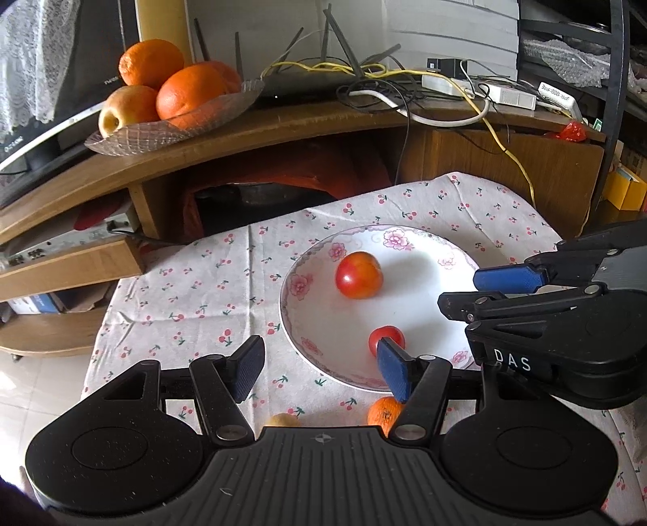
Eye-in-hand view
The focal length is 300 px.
Please verify whether the lens is less than 20 cm from the spot at pixel (x=77, y=336). Answer in JSON.
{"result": false}
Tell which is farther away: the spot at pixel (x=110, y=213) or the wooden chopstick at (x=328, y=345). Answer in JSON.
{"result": null}
Do you have the plate in sight? Answer in JSON.
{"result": true}
What's the straight distance from the spot at pixel (x=106, y=135) over to the spot at pixel (x=200, y=350) (centimeters)? Answer in JSON.
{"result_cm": 27.3}
